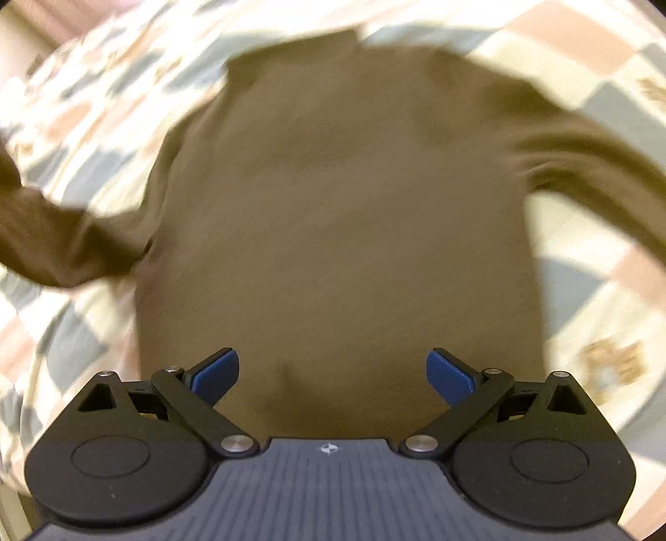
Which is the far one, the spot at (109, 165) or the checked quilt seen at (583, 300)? the spot at (109, 165)
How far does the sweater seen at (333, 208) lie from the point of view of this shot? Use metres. ~0.251 m
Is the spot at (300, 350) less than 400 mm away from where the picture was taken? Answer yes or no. yes
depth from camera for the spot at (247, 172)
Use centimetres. ~28.4 cm
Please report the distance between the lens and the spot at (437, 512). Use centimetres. ~3.9 cm
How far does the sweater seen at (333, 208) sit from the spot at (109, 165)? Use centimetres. ~41.0 cm
